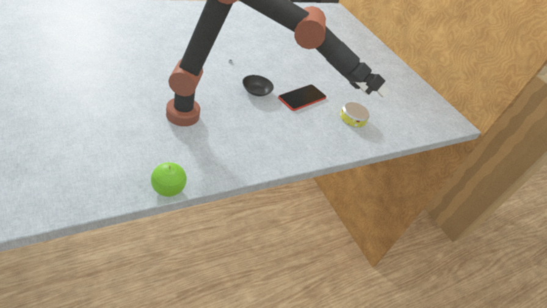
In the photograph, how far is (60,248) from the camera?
5.300 ft

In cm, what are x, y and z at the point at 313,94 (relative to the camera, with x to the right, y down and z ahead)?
(12.5, -18.6, 119.9)

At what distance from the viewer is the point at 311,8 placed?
819mm

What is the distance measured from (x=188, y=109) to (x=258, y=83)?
0.29 meters

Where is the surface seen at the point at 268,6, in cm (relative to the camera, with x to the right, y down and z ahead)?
(-1.0, -29.4, 76.3)

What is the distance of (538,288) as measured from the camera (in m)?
2.06

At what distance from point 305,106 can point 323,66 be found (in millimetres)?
267

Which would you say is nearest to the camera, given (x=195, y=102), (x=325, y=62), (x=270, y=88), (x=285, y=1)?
(x=285, y=1)

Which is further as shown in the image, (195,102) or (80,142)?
(195,102)

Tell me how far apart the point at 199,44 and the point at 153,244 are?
1.17m

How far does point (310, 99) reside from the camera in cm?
117.4

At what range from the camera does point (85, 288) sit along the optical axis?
5.013 feet

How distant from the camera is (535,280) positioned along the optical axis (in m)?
2.10

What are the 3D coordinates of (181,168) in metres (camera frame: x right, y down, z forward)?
(-0.192, 0.031, 0.800)

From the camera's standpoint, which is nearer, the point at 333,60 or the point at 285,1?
the point at 285,1

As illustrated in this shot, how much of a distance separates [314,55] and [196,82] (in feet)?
2.07

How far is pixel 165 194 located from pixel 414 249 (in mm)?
1661

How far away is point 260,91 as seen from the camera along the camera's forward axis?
3.781 ft

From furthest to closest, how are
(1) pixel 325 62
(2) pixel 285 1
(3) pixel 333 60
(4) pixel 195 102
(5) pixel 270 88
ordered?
(1) pixel 325 62 > (5) pixel 270 88 > (4) pixel 195 102 > (3) pixel 333 60 > (2) pixel 285 1

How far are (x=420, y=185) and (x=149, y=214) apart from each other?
1.14m

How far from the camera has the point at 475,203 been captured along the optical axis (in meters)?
1.98

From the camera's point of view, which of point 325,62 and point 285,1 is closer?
point 285,1

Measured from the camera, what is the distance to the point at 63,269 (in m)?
1.56
